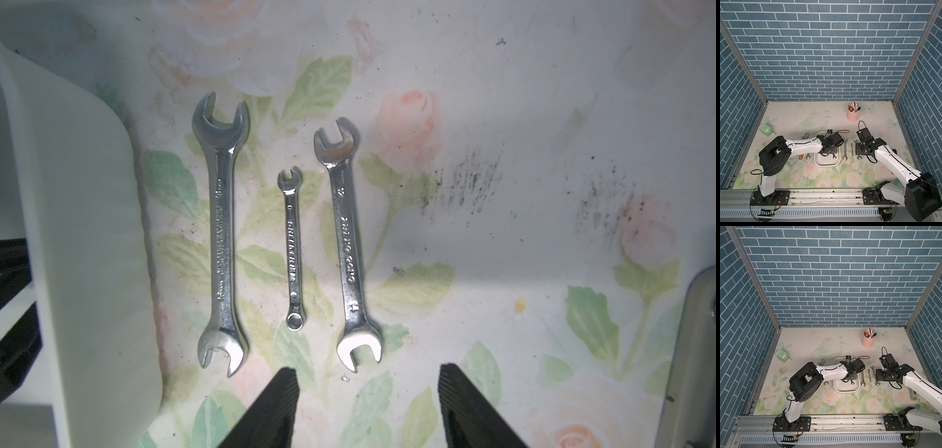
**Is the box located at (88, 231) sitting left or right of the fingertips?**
The answer is left.

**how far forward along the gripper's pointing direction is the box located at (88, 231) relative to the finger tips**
That'd be 5.0 cm.

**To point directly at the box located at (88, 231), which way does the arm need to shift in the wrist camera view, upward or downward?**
The answer is up.

